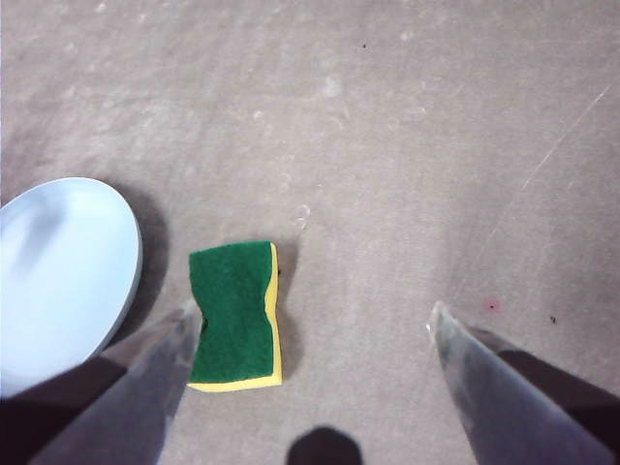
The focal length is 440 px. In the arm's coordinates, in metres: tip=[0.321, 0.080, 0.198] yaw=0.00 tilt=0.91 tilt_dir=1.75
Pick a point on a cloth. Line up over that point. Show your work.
Cloth: pixel (236, 315)
Going straight down, the gripper lands at: (376, 405)
Error right in the image: about -0.089 m
Error up in the image: about 0.056 m
Image right, in the arm's axes = (cos(yaw), sin(yaw)) = (cos(0.00), sin(0.00)) = (1.000, 0.000)
Image up, in the arm's axes = (-sin(yaw), cos(yaw)) = (0.000, 1.000)
Move = error right * image right + error up * image up = -0.089 * (1.000, 0.000) + 0.056 * (0.000, 1.000) = (-0.089, 0.056) m
New position = tip + move = (0.321, 0.080) + (-0.089, 0.056) = (0.232, 0.136) m
Length of the move = sqrt((-0.089)^2 + 0.056^2) = 0.105 m
Lined up to begin with (within 0.02 m)? 0.105 >= 0.02, so no
